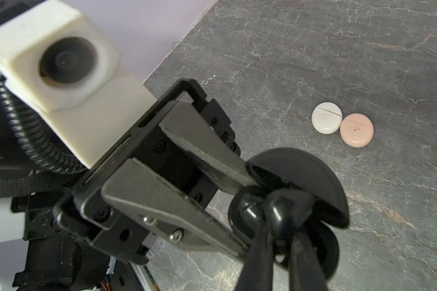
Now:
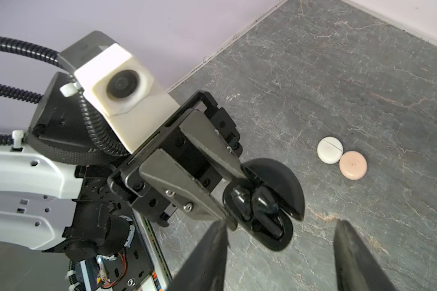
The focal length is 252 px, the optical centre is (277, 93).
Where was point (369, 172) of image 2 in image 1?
[377, 135]
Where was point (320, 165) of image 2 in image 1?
[318, 138]
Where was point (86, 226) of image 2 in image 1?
[46, 266]
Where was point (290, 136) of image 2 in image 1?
[279, 111]
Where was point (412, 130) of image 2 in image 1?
[420, 75]
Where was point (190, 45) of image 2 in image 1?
[152, 31]
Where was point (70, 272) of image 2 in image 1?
out of view
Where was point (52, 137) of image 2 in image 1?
moved
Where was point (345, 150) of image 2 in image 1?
[345, 115]
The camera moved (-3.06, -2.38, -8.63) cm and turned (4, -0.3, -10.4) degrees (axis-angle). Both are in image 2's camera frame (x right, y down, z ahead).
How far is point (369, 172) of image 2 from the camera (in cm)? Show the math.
In image 1: (377, 135)
Lens distortion: small, but non-square pixels can throw off triangulation
Estimated depth ≈ 46.5 cm
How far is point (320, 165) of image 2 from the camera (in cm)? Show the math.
In image 1: (318, 138)
Lens distortion: small, but non-square pixels can throw off triangulation
Estimated depth ≈ 49.3 cm
